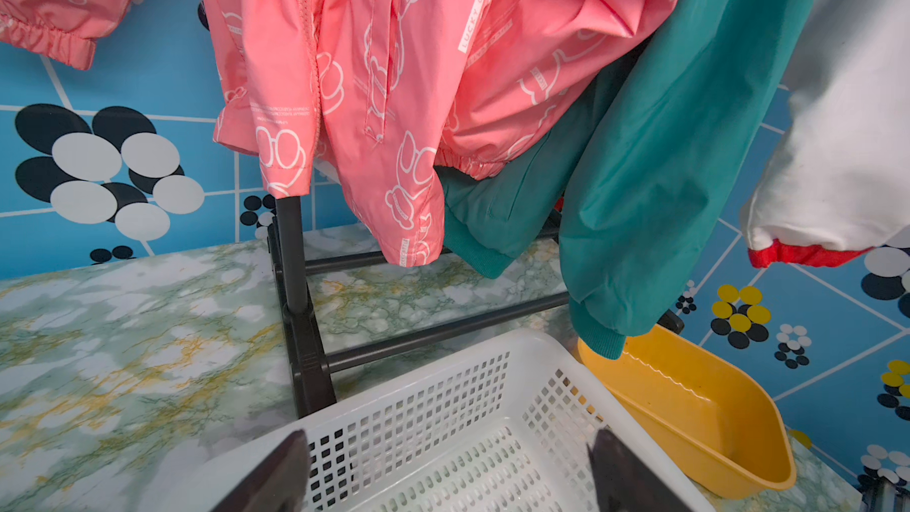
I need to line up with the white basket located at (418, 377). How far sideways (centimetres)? 2.3 centimeters left
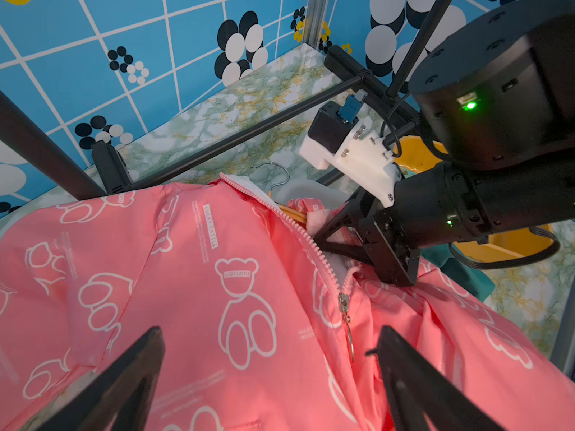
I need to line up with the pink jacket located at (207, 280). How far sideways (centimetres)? 4.6 centimeters left
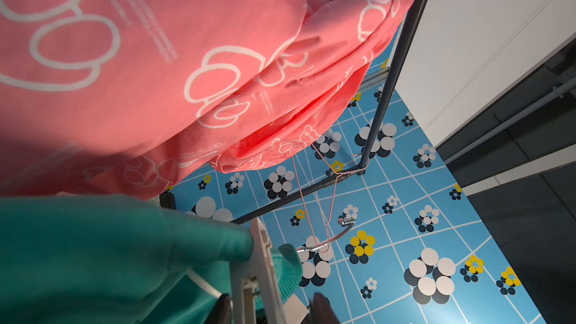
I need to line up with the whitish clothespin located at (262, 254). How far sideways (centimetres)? 0.2 centimeters left
